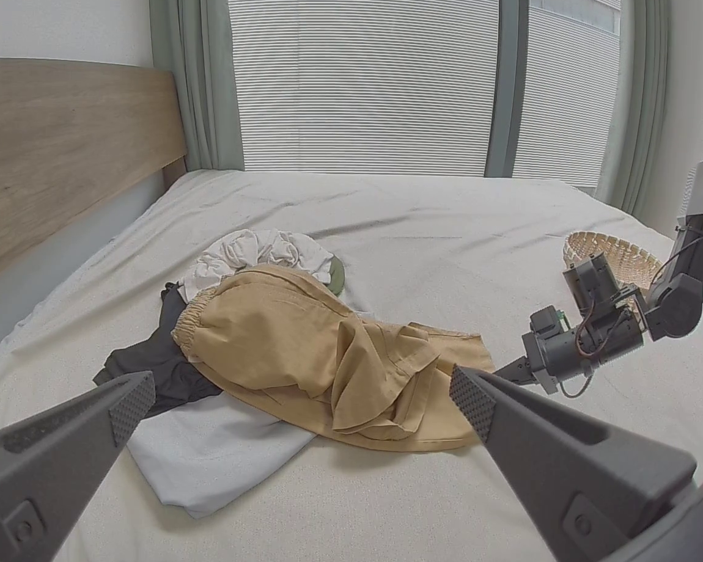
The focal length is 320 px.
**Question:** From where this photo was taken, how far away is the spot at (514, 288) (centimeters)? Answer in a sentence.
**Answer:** The range from the camera to the spot at (514, 288) is 67.3cm.

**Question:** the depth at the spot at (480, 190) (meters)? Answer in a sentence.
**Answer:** The spot at (480, 190) appears at a camera distance of 1.276m.

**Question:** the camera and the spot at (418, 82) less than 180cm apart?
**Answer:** Yes.

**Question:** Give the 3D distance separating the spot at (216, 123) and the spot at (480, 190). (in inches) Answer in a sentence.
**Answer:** The vector from the spot at (216, 123) to the spot at (480, 190) has a length of 46.3in.

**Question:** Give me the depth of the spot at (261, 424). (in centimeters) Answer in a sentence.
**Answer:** The spot at (261, 424) appears at a camera distance of 35.3cm.

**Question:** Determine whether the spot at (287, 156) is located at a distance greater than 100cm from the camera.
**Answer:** Yes.

